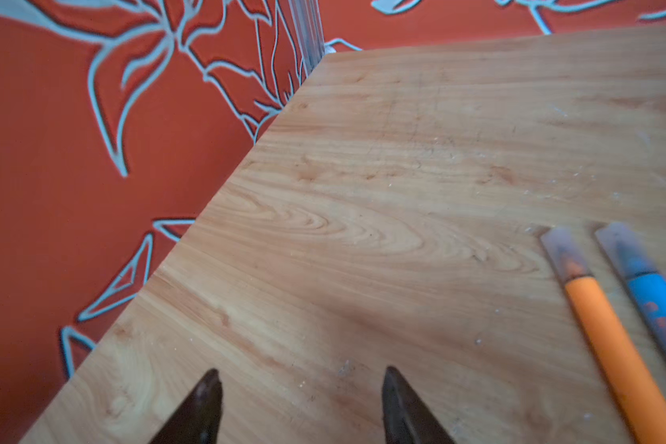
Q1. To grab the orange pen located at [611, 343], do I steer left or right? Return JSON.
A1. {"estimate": "right"}

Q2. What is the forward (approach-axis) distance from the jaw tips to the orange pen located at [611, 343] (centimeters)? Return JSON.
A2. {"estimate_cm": 3.8}

